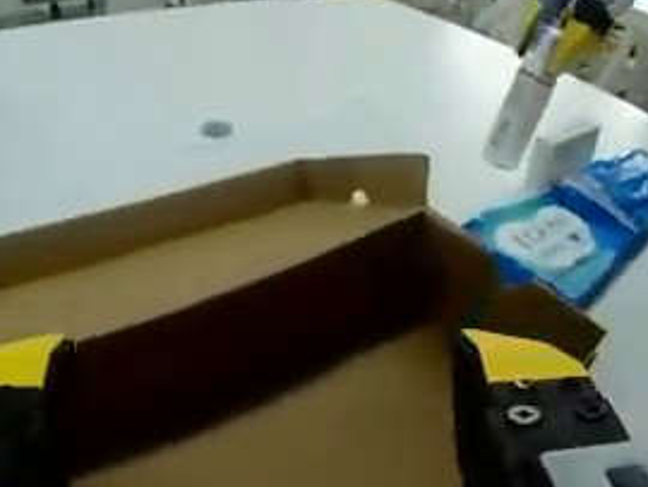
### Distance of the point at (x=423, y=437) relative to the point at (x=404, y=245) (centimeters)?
12.9cm

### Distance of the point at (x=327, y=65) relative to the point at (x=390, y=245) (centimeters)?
53.0cm

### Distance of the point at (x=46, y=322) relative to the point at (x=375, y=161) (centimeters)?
25.8cm

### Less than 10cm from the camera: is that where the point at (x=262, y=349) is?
no

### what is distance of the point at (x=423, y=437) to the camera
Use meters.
0.300m

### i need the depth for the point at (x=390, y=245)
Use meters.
0.333m

